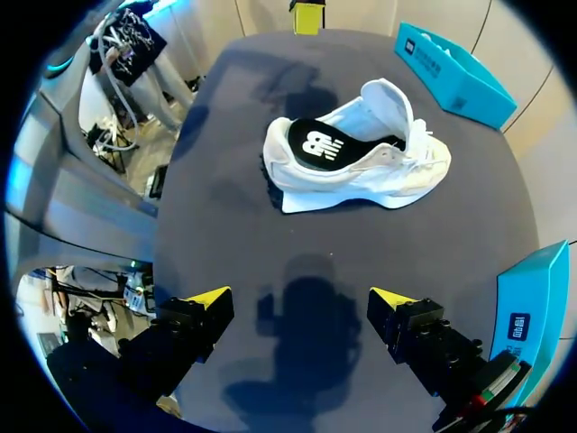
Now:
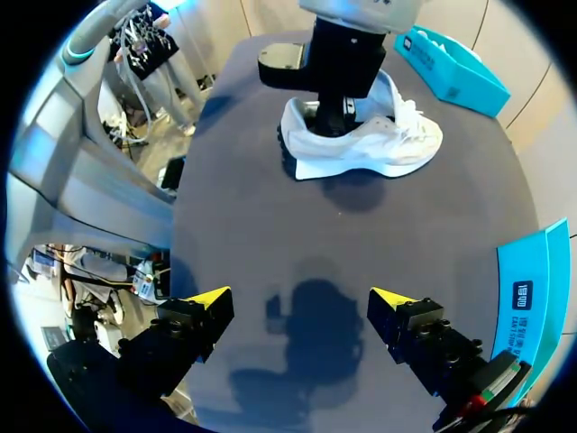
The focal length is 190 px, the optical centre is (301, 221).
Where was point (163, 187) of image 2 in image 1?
[151, 196]
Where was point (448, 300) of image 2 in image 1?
hidden
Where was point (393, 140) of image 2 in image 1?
[399, 171]
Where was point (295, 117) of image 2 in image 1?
[280, 145]
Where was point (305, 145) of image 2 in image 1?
[293, 179]
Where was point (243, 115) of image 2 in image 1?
[226, 130]
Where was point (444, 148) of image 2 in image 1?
[450, 171]
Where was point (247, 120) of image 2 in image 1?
[230, 136]
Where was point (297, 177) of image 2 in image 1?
[284, 210]
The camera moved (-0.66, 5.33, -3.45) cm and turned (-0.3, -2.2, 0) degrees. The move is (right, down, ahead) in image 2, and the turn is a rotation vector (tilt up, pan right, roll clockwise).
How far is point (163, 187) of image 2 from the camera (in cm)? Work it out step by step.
Same point in image 1: (151, 196)
Lens distortion: too large to triangulate
Depth by eye ≈ 82.5 cm
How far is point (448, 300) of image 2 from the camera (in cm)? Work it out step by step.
Same point in image 1: hidden, so can't triangulate
Depth by eye ≈ 22.3 cm
